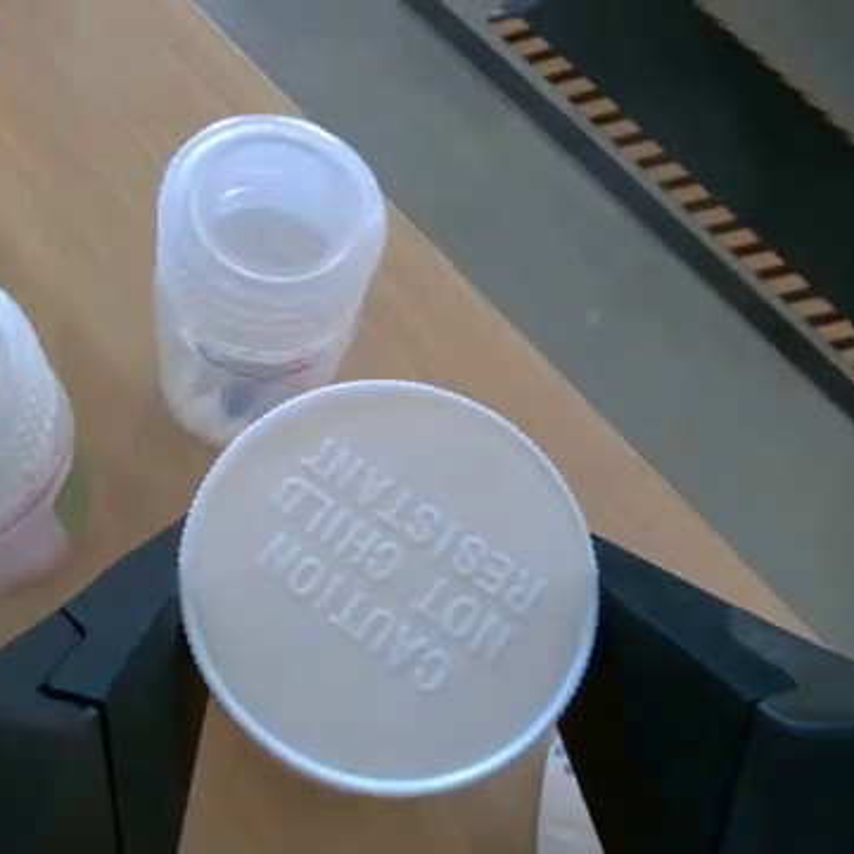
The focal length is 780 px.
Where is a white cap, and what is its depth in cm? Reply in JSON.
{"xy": [385, 558], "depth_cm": 8.5}
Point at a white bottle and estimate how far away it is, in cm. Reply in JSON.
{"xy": [269, 202], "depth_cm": 10.9}
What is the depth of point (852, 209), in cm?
162.2
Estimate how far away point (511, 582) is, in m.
0.085
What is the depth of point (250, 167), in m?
0.109
